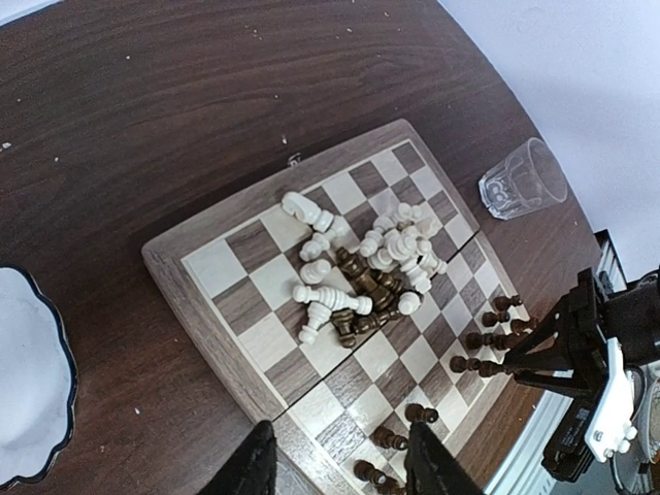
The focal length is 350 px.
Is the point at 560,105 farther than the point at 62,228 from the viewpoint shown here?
Yes

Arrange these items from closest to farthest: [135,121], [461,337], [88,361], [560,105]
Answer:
[88,361]
[135,121]
[461,337]
[560,105]

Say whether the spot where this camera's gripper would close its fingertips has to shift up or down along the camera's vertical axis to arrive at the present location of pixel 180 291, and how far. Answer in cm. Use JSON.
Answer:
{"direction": "up", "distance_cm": 3.2}

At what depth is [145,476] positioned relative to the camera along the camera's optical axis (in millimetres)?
180

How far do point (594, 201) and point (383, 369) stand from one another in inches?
25.45

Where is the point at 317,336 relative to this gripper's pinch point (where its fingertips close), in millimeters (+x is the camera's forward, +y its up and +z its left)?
(147, -2, 17)

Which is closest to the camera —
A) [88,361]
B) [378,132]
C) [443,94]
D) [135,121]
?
[88,361]

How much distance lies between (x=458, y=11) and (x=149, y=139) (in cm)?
67.6

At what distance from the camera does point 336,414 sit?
22.9 centimetres

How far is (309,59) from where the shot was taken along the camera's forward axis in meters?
0.346

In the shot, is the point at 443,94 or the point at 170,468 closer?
the point at 170,468

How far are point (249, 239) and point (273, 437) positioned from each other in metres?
0.167

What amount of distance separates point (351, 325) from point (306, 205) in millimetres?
91

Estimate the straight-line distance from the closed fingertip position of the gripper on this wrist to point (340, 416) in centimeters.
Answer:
15.0

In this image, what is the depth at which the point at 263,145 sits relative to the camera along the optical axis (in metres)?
0.290

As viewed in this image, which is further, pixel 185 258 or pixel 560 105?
pixel 560 105

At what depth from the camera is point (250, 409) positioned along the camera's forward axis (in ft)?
0.672

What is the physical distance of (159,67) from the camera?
0.860ft

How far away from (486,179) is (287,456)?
14.87 inches

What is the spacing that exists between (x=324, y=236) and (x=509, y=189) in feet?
0.832

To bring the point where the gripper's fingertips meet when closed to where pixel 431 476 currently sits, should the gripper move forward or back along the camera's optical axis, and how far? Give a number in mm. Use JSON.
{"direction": "back", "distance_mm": 27}

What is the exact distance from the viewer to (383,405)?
0.813 feet

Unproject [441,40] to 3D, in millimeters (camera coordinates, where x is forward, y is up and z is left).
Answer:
(500, 373, -176)

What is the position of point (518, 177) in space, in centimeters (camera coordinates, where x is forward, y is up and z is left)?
(35.6, 9.2, -20.5)

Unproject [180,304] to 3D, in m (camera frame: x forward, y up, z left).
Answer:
(0.204, -0.030, 0.101)

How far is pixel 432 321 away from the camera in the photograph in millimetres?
290

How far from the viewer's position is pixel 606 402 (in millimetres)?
159
